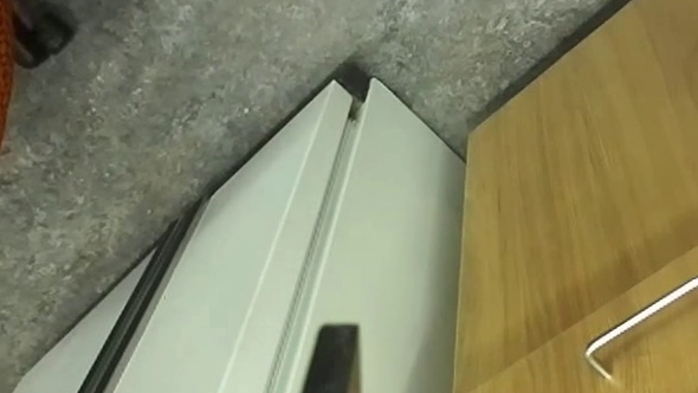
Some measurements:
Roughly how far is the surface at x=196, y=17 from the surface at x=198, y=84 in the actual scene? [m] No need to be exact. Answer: around 0.1 m
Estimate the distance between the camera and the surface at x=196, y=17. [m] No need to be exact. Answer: around 1.3 m
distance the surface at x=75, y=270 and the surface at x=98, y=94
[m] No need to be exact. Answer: around 0.4 m
